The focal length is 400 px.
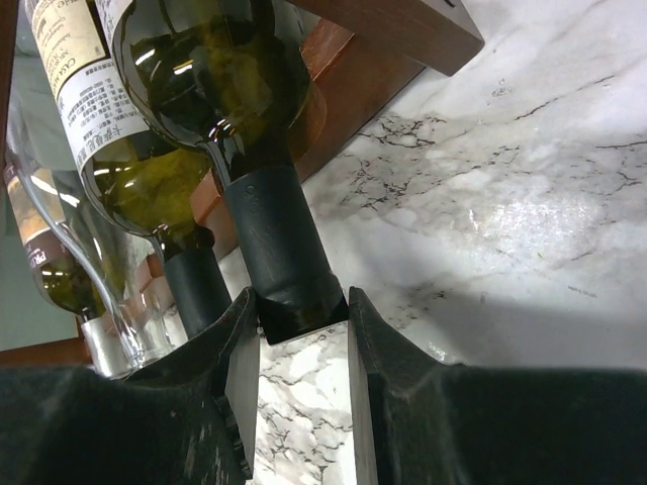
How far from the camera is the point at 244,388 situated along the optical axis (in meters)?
0.101

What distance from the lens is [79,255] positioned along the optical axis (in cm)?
28.2

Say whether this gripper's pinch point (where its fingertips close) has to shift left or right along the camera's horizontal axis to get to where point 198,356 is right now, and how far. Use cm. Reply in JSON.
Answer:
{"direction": "left", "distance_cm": 2.2}

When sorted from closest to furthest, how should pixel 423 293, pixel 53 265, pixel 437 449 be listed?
pixel 437 449
pixel 423 293
pixel 53 265

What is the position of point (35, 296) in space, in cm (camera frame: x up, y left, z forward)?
(-6.4, 36.4, 49.1)

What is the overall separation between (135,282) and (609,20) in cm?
29.1

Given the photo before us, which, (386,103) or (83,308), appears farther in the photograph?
(83,308)

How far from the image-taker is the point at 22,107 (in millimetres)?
312

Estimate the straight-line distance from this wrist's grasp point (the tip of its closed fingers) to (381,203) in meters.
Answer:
0.047

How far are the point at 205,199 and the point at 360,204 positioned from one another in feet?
0.232

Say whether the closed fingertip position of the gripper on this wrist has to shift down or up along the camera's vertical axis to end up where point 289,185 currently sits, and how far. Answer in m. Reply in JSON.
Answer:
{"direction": "up", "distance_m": 0.040}

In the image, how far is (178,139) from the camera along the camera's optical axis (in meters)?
0.146

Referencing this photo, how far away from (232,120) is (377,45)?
2.09 inches

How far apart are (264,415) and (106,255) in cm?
16.7

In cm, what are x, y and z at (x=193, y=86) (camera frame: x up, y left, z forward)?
(5.3, 4.4, 13.1)

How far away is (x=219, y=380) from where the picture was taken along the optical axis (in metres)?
0.079

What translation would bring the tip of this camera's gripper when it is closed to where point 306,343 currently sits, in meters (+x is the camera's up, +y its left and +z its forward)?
(-0.029, 0.004, 0.049)

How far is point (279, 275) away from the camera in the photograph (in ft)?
0.418

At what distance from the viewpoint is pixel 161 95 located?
13.6 cm

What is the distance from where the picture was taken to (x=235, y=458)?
89 mm

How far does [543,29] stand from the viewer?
0.113 m

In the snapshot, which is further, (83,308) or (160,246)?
(83,308)

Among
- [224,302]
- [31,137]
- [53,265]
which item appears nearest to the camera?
[224,302]

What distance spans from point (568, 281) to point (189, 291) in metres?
0.167

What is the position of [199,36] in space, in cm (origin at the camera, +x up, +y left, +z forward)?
(6.7, 4.1, 12.7)
